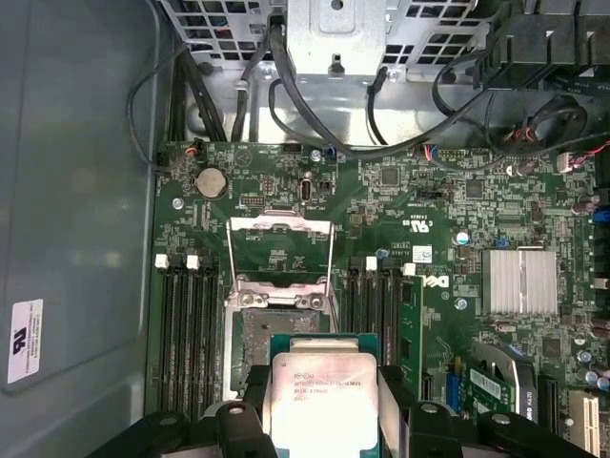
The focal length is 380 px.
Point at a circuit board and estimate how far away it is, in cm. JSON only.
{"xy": [416, 224], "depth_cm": 25.8}
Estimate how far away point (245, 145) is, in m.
0.265
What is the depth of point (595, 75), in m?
0.197
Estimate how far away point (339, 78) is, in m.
0.188
